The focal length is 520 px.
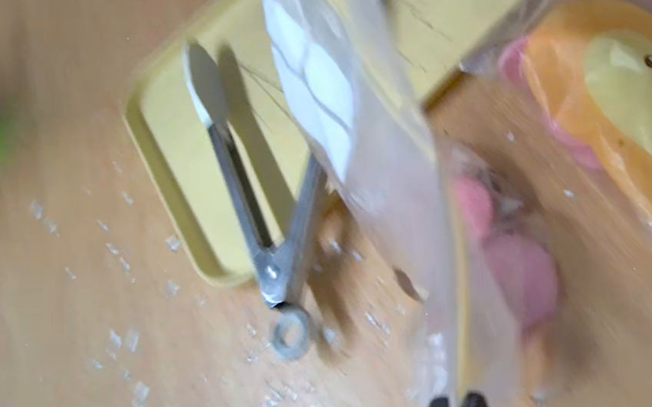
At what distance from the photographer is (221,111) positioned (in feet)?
1.26

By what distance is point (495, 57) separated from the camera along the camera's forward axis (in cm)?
29.1

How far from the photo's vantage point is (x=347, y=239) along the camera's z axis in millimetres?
310

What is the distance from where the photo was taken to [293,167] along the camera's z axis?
34.9 centimetres

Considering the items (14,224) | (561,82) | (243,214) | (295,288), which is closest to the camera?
(561,82)

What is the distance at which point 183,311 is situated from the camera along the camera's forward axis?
0.35 m

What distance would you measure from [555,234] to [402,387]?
0.339ft

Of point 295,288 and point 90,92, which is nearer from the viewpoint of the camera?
point 295,288

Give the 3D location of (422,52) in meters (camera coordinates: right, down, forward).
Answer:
(0.065, -0.094, 0.329)

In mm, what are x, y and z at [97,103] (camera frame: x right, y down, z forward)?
(-187, -84, 489)

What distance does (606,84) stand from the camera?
223mm

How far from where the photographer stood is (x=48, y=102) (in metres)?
0.53

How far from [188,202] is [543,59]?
25.6 centimetres

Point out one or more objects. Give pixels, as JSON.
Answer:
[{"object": "cookies", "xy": [513, 265]}, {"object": "held bag", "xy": [360, 96]}]

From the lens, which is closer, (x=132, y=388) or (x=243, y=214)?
(x=243, y=214)

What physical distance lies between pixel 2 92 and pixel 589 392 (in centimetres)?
58.1

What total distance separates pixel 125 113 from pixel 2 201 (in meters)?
0.13

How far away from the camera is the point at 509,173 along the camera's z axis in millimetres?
269
